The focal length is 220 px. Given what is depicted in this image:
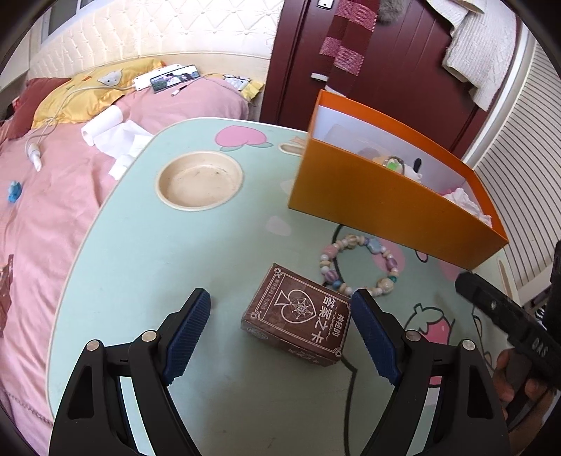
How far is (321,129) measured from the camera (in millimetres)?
233

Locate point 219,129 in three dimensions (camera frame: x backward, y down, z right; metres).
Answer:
(-0.233, -0.127, -0.071)

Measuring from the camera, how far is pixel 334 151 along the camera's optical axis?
0.126m

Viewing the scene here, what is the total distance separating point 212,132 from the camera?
0.227 metres

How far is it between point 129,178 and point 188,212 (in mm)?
83

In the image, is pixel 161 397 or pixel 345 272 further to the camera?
pixel 345 272

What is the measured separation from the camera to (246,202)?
176 mm

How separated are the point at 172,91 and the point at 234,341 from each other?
64.9 cm

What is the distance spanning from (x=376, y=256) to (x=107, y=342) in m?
0.210

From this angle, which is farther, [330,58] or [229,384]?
[330,58]

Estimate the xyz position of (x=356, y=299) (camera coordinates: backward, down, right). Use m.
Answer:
(-0.104, 0.033, 0.041)

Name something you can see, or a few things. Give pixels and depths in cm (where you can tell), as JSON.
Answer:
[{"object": "orange box", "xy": [368, 200], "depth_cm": 14.8}, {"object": "pastel bead bracelet", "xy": [357, 263]}, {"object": "pink bed", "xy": [52, 196]}, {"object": "brown card box", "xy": [298, 319], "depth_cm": 10.4}, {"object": "dark red door", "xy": [385, 52]}]

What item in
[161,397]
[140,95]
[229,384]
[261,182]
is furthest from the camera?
[140,95]

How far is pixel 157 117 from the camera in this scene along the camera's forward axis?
367 millimetres

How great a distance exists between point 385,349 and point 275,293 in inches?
2.46

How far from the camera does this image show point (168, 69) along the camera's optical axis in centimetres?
47.9

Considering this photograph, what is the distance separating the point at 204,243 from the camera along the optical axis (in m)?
0.146

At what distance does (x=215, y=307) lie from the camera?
0.122 meters
